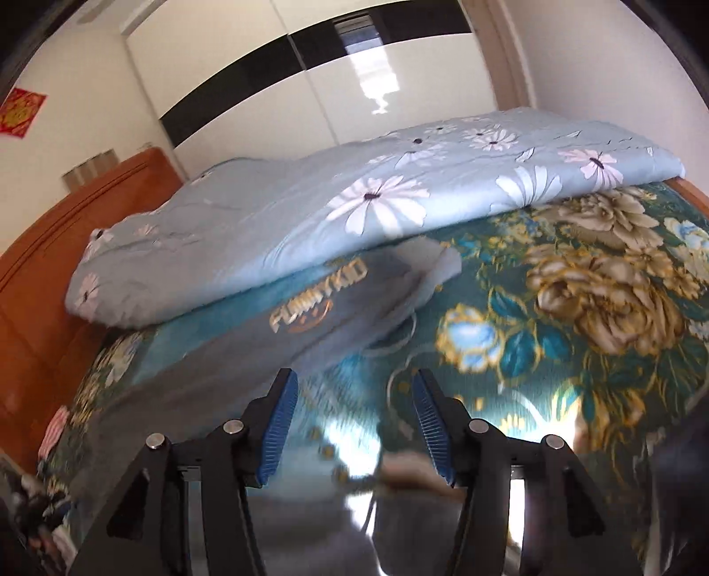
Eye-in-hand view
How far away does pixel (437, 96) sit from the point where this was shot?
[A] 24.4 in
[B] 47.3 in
[B] 47.3 in
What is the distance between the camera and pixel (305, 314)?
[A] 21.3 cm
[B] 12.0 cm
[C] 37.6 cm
[C] 37.6 cm
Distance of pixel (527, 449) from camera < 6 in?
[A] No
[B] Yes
[B] Yes
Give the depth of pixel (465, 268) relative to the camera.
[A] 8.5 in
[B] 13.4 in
[B] 13.4 in
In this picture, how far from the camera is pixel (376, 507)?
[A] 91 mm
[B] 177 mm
[B] 177 mm
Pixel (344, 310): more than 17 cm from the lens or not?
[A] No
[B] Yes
[B] Yes
